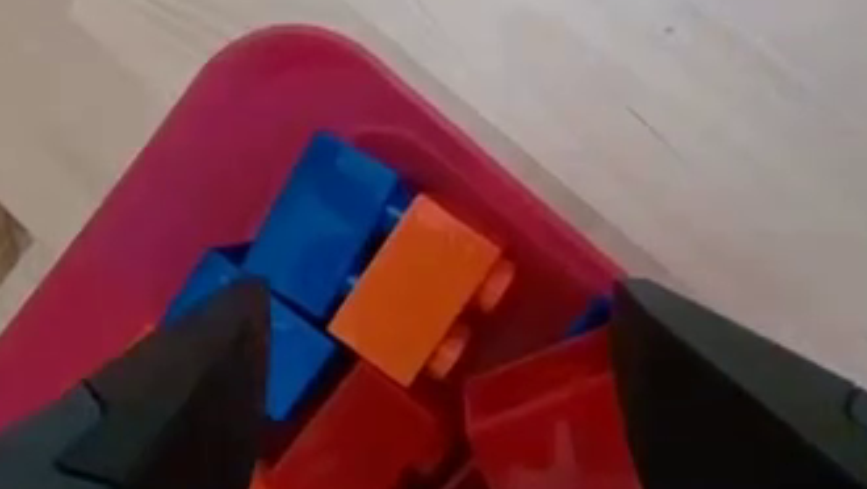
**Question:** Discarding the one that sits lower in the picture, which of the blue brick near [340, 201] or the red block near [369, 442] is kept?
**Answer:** the blue brick

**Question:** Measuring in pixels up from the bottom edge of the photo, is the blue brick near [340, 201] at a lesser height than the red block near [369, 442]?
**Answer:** no

